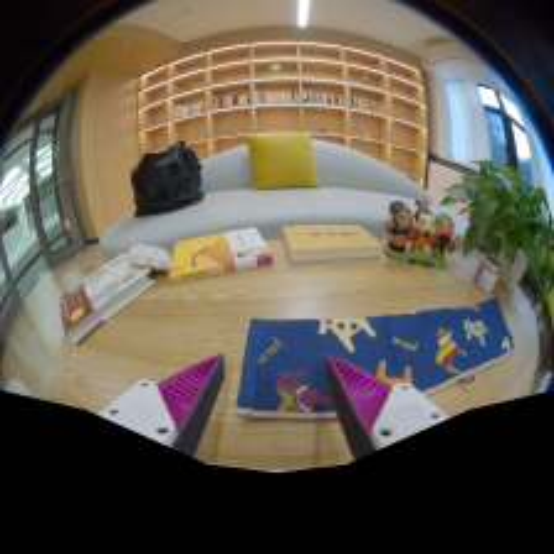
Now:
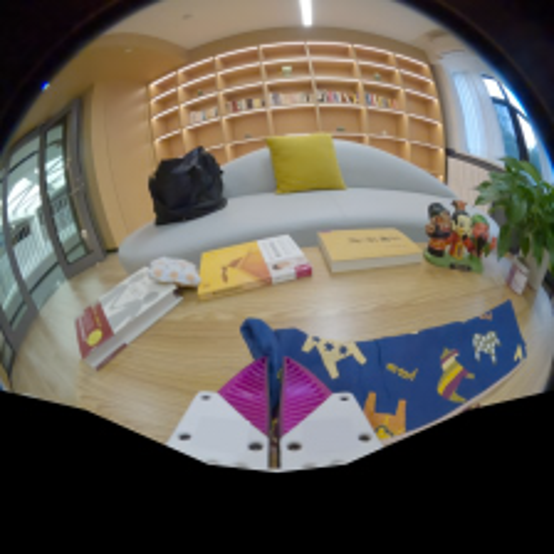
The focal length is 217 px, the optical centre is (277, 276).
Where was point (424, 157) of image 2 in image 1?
[405, 160]
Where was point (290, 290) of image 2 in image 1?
[251, 275]
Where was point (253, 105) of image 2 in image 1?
[238, 102]
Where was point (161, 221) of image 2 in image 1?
[141, 212]
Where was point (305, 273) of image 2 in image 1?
[266, 261]
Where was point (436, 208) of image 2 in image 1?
[397, 206]
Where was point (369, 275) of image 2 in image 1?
[326, 265]
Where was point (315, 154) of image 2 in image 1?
[292, 153]
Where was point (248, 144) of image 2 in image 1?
[230, 140]
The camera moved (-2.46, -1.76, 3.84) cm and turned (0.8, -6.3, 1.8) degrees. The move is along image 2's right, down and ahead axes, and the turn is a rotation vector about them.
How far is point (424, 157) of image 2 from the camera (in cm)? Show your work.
Same point in image 1: (405, 160)
Lens distortion: too large to triangulate
Estimated depth ≈ 213.7 cm
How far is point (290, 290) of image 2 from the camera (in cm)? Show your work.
Same point in image 1: (251, 275)
Lens distortion: small
Corrected for the turn = (251, 275) rotated by (-0.8, 6.3, -1.8) degrees = (275, 278)
Disparity in x = 275 − 290 = -15 px
Pixels from centre = 275 − 277 = -2 px
Depth = (focal length × move right − pixels from centre × move ahead) / disparity = (217 × (-2.46) − (-2) × 3.84) / (-15) = (-533.82 − (-7.68)) / (-15) = -526.14 / (-15) = 35.1 cm
